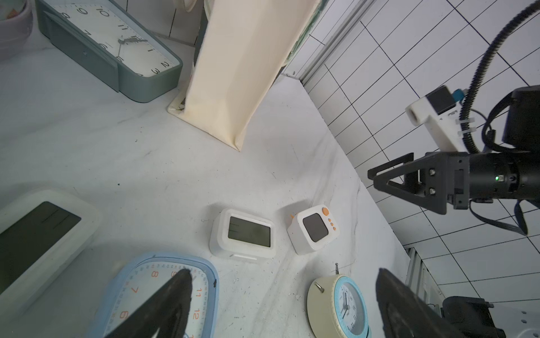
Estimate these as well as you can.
1. Tool tip moves 10 centimetres along its heading. Still short of the teal clock near x=89, y=28 afterwards?
Yes.
2. Is the teal clock near x=89, y=28 positioned to the left or right of the gripper in this frame?
Left.
3. In the gripper frame, what's the up/down move from the current aim to the teal clock near x=89, y=28? In centimeters, please.
Up: 12.9 centimetres.
